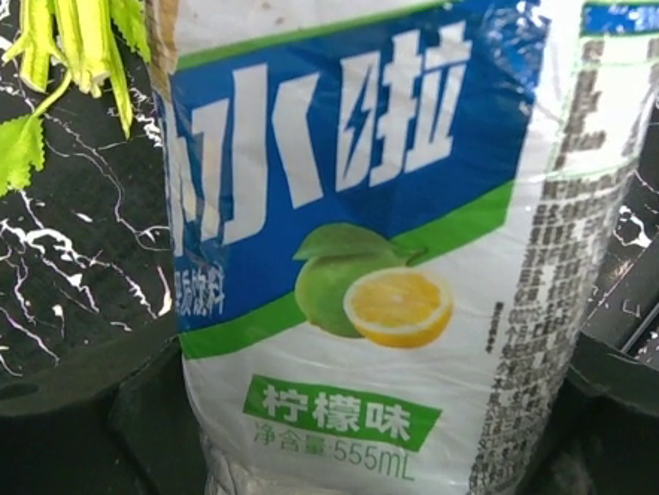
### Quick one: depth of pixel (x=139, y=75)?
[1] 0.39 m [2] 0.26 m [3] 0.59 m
[1]

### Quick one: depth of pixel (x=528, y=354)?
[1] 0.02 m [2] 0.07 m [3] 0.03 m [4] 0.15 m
[2]

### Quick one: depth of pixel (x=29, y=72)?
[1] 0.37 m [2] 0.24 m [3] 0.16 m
[1]

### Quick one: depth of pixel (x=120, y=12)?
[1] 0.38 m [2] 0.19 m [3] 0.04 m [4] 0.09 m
[1]

